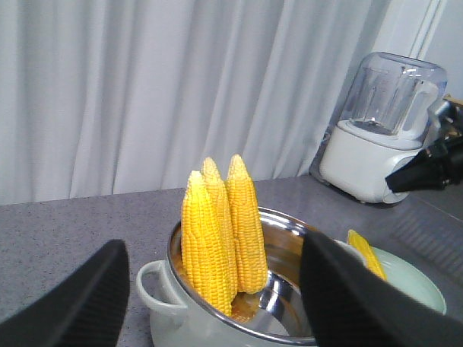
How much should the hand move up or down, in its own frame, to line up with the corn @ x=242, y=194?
14.2 cm down
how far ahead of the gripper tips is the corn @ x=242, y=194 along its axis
approximately 34.2 cm
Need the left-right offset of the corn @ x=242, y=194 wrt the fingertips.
4.3 cm right
